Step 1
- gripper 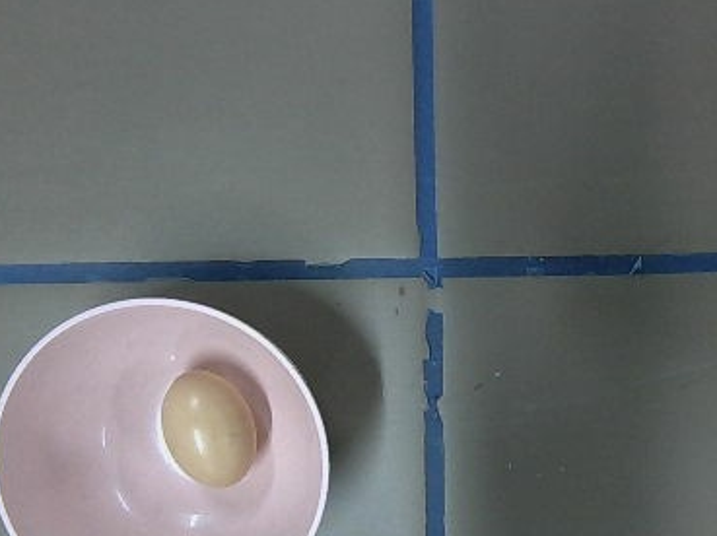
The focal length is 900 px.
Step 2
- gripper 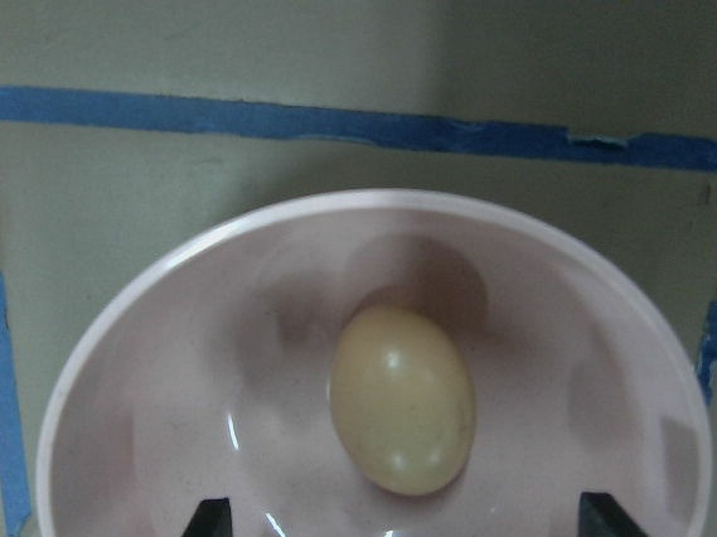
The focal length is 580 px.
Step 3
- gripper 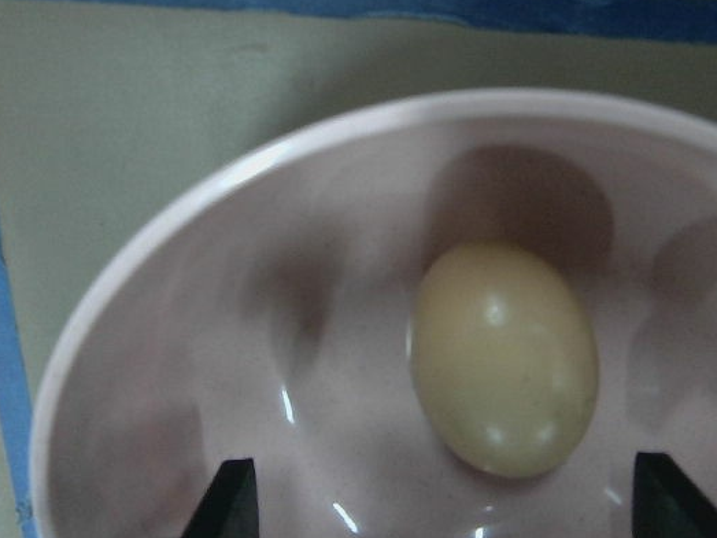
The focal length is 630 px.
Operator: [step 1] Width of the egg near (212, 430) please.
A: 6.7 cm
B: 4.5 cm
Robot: B
